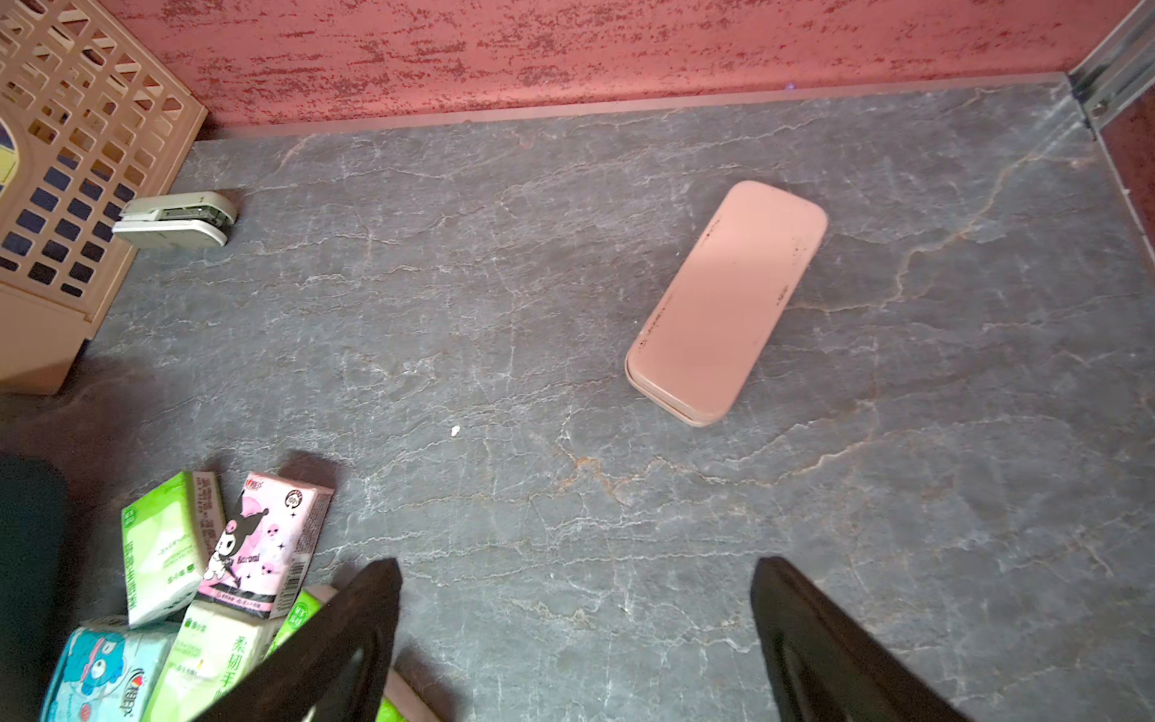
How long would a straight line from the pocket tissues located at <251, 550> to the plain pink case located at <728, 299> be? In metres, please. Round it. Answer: approx. 0.34 m
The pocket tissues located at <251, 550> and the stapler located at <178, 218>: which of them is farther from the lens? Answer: the stapler
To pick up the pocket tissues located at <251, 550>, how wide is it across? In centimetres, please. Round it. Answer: approx. 6 cm
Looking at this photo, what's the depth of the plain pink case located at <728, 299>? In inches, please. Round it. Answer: approx. 10 in
